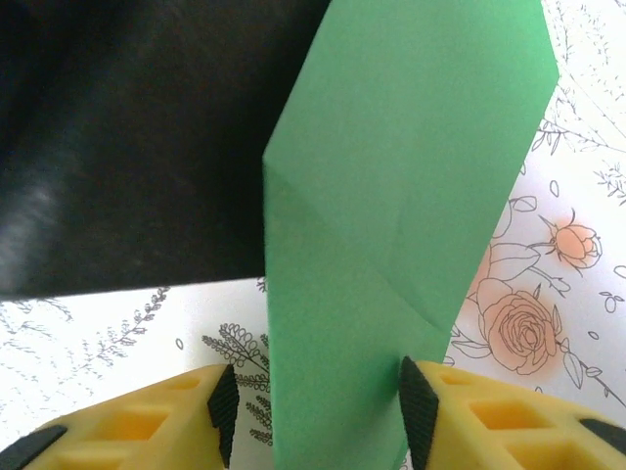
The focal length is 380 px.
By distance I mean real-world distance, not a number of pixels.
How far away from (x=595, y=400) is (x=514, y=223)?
2.56 inches

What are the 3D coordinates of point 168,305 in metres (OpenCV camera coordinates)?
(-0.042, 0.020, 0.108)

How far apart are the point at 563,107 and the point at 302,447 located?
0.495 ft

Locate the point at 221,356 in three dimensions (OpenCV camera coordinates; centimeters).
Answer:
(-2.7, 3.5, 10.8)

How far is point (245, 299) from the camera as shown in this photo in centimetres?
11.2

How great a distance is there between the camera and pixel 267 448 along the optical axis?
0.106m

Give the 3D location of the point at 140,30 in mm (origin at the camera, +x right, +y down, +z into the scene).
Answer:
(-18, -21, 39)

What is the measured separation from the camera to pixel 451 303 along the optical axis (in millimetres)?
118

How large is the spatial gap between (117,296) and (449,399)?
0.088 metres

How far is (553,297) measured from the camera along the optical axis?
0.430 feet

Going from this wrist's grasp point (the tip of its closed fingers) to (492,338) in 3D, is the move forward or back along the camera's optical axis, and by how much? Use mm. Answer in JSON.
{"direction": "forward", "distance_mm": 31}

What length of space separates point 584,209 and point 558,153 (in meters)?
0.023

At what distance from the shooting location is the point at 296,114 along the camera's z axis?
6.0cm

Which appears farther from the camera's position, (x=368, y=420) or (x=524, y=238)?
(x=524, y=238)

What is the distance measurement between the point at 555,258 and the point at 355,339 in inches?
3.59

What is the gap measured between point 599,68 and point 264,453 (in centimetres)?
18.8

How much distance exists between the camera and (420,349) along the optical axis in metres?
0.108

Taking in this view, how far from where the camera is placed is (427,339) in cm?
11.0

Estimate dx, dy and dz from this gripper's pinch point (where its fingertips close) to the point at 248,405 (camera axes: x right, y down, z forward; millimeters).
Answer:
(-20, 13, 14)

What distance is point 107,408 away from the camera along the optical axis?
0.222ft

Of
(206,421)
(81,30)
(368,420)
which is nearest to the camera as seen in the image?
(81,30)

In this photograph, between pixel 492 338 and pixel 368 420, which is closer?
pixel 368 420

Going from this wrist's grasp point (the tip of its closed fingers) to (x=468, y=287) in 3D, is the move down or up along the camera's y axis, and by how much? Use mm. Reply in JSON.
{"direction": "up", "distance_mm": 18}

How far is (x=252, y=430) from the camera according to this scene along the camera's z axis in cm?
10.6

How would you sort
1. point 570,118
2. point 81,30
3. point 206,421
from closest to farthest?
point 81,30, point 206,421, point 570,118

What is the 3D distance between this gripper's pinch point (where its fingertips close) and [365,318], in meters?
0.021

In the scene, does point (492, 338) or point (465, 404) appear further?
point (492, 338)
